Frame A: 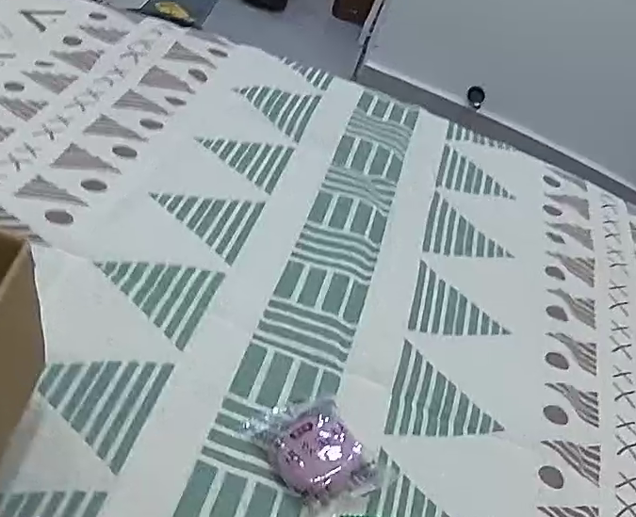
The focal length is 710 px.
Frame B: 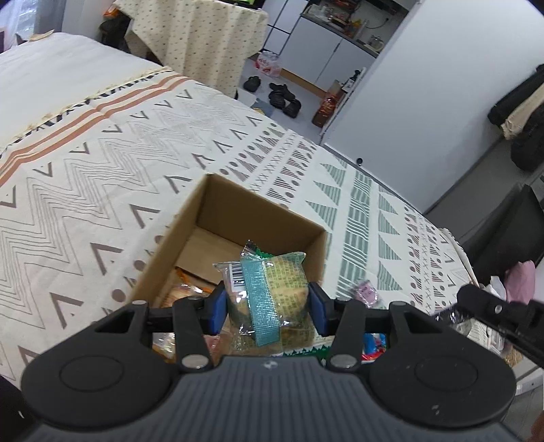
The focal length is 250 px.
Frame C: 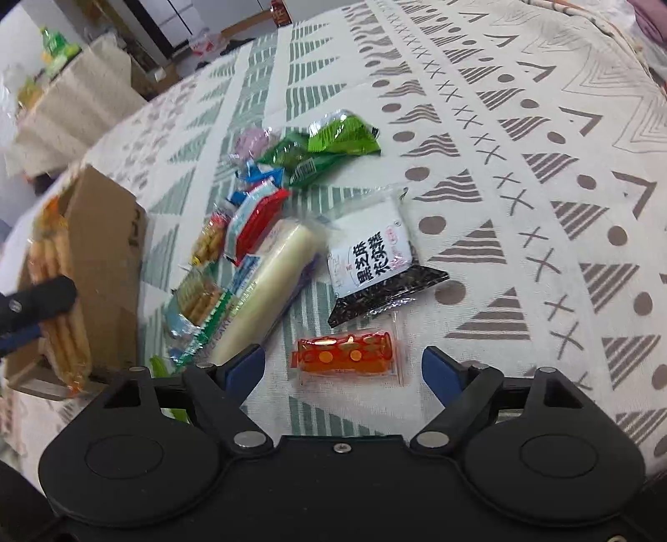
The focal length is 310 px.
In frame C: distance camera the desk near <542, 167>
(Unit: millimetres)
The estimated depth of the desk near <542, 167> from the camera is 171mm.

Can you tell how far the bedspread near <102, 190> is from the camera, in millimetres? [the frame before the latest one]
The distance between the lens and the bedspread near <102, 190> is 295mm.

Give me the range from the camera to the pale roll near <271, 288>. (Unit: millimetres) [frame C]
The pale roll near <271, 288> has a depth from the camera of 166mm.

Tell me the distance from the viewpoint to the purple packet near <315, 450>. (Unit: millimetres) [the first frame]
The scene depth at the purple packet near <315, 450> is 305mm.

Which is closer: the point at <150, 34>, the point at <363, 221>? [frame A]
When the point at <150, 34> and the point at <363, 221> are compared by distance to the camera, the closer is the point at <363, 221>.

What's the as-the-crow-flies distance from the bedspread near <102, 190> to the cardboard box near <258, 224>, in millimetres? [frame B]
The straight-line distance between the bedspread near <102, 190> and the cardboard box near <258, 224> is 226mm.

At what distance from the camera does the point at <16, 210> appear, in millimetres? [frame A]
Seen from the camera, the point at <16, 210> lies at a depth of 382mm.

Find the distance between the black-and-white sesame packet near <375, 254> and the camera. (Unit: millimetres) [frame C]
The distance from the camera to the black-and-white sesame packet near <375, 254> is 155mm.

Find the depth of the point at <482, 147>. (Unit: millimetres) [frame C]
The point at <482, 147> has a depth from the camera of 194mm.

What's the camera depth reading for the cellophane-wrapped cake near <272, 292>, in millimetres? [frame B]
The cellophane-wrapped cake near <272, 292> is at a depth of 128mm.

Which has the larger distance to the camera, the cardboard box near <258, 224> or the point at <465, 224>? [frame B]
Checking the cardboard box near <258, 224> against the point at <465, 224>, the farther from the camera turns out to be the point at <465, 224>.

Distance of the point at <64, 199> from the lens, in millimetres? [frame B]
The distance from the camera to the point at <64, 199> comes out to 257mm.

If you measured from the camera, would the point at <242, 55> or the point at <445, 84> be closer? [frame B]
Between the point at <242, 55> and the point at <445, 84>, the one that comes first in depth is the point at <242, 55>.

